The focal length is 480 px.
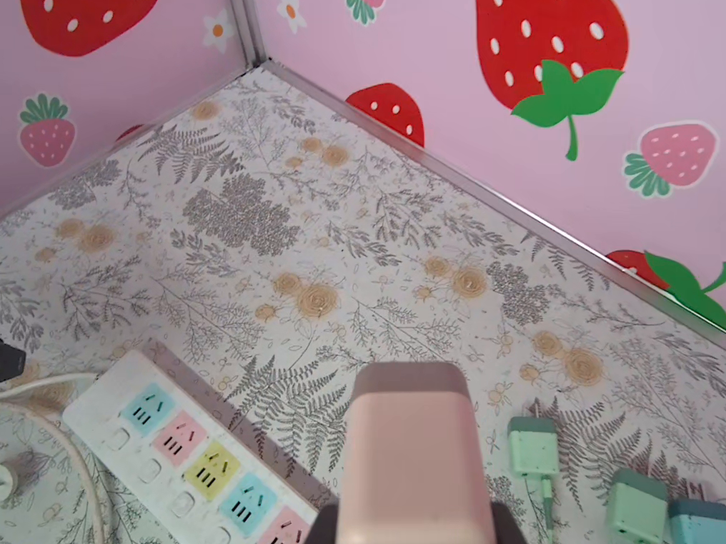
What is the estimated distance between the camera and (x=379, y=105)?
0.71 metres

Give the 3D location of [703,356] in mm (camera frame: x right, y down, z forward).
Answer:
(361, 84, 472)

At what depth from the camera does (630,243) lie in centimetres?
53.0

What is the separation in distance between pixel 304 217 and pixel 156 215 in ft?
0.60

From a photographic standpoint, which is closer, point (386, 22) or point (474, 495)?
point (474, 495)

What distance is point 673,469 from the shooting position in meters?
0.42

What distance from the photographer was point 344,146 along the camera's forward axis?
680 mm

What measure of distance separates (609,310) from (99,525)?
0.52 meters

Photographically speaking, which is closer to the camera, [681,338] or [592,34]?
[592,34]

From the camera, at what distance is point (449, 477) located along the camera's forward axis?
8.3 cm

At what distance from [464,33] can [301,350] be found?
376mm

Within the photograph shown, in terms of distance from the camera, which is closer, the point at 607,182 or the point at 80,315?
the point at 607,182

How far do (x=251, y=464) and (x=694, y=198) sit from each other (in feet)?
1.58

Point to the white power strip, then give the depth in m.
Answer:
(183, 460), 0.428 m

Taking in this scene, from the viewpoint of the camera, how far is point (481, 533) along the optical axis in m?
0.08

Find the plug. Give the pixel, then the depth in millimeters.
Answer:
(410, 481), 83 millimeters

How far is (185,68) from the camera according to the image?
0.78 metres

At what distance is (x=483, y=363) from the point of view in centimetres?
48.8

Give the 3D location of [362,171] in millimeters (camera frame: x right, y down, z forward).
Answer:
(3, -128, 652)
